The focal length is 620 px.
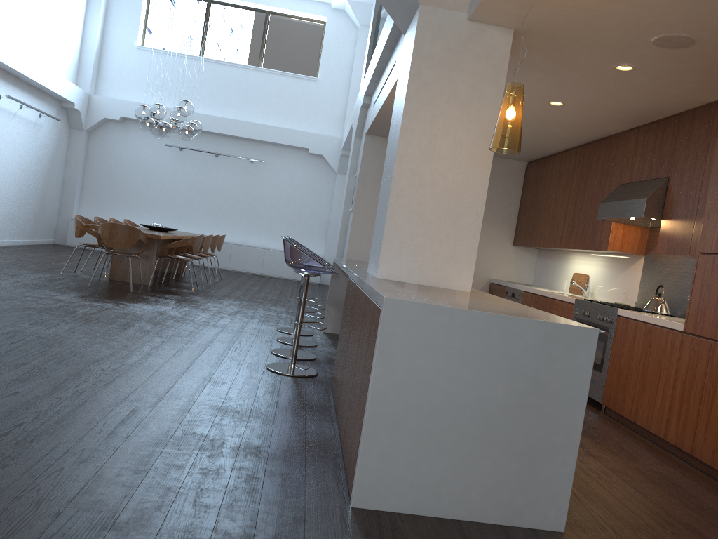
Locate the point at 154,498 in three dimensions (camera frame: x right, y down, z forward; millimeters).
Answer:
(-759, 850, 2310)

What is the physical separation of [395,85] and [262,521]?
13.9 feet

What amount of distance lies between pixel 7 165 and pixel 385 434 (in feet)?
36.0

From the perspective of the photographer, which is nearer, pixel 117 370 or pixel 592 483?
pixel 592 483

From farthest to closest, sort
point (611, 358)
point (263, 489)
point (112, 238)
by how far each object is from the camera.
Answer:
point (112, 238) → point (611, 358) → point (263, 489)

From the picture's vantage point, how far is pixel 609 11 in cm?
336

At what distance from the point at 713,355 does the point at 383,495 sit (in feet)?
8.16

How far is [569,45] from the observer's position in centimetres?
394

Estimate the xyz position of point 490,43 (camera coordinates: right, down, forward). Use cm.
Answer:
(81, -139, 382)

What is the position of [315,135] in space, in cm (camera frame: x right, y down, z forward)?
(-97, -303, 1403)

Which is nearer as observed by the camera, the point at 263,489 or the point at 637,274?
the point at 263,489

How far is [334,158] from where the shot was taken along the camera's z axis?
14.1 m

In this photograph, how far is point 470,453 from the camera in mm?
2534

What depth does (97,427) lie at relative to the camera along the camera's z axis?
294 centimetres

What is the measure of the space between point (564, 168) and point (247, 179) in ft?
28.5

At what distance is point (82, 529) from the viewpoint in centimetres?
201

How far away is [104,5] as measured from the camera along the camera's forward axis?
44.7 feet

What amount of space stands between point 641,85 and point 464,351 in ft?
10.1

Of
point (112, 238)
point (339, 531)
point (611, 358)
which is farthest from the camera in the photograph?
point (112, 238)

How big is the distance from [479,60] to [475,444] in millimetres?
2389

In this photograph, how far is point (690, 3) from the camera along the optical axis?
3118mm

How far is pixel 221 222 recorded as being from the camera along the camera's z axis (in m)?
14.3
